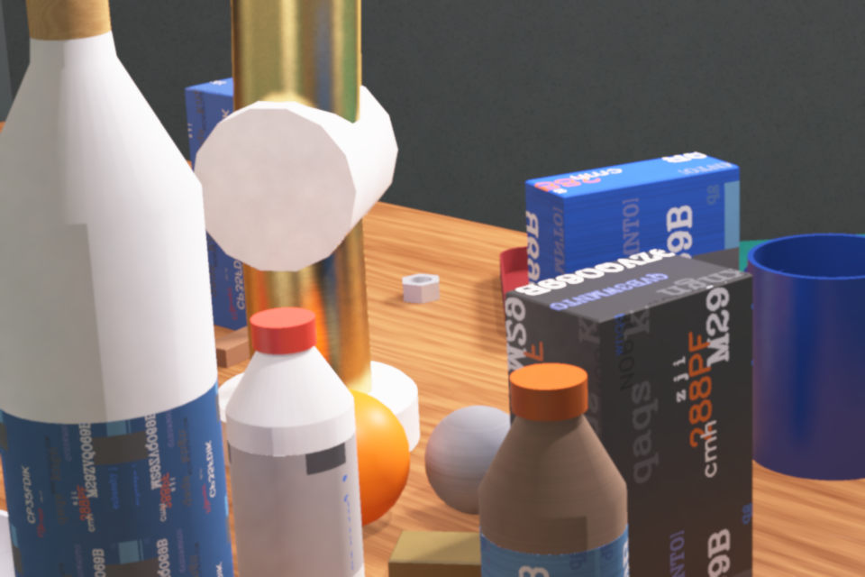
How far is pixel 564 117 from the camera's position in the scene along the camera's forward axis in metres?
3.65

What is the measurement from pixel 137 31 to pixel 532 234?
2.73 meters

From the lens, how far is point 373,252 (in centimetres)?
151.6

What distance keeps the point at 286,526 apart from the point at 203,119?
0.47 m

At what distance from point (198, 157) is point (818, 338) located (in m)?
0.34

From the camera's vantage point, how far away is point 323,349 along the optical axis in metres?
1.07

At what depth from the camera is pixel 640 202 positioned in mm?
922

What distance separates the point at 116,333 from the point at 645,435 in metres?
0.24

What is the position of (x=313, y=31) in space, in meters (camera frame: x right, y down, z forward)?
(-0.063, -0.135, 1.023)

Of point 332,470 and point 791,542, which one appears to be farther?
point 791,542

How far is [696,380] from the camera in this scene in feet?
2.81

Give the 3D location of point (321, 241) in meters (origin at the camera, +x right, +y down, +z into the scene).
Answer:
(-0.059, -0.025, 1.036)

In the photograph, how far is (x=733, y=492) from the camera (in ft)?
2.91

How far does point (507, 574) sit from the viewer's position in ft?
2.50

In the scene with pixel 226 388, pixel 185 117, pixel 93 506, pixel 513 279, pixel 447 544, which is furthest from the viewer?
pixel 185 117

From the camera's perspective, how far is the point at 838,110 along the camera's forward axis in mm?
3676

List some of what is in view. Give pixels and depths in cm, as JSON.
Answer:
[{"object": "bottle", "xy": [552, 486], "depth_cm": 74.9}, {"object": "mug", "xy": [809, 355], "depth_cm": 102.6}]

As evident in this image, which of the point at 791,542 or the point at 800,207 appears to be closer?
the point at 791,542
